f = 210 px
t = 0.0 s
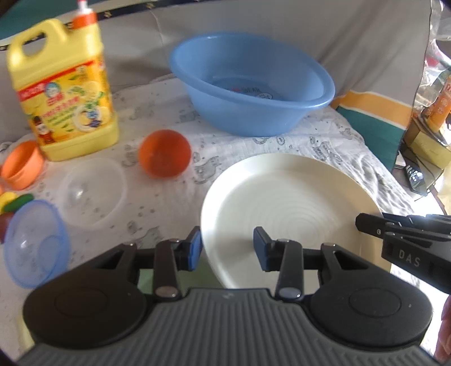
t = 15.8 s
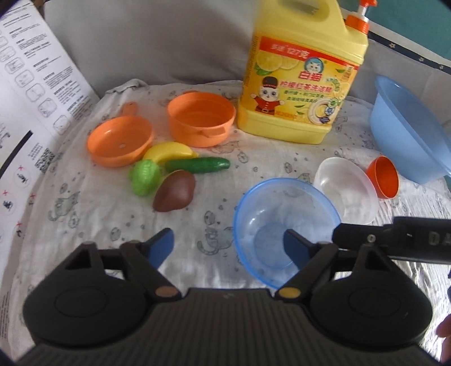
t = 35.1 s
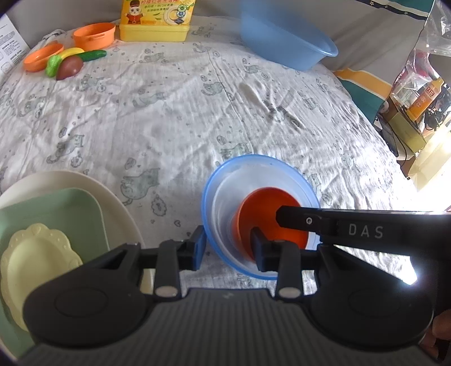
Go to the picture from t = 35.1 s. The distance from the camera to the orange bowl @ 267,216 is 155mm.
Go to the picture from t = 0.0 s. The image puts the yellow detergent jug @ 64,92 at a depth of 197mm.
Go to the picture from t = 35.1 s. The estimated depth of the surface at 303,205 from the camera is 164mm.
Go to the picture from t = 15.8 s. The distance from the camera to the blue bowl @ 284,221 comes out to 217mm.
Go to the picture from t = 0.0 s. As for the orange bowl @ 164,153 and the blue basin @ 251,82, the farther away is the blue basin.
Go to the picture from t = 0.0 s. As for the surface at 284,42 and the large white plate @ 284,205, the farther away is the surface at 284,42.
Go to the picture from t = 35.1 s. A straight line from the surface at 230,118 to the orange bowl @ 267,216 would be 161mm long.
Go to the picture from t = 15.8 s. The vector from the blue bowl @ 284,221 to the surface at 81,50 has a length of 522mm.
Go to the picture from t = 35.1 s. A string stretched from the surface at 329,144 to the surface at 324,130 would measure 33mm.
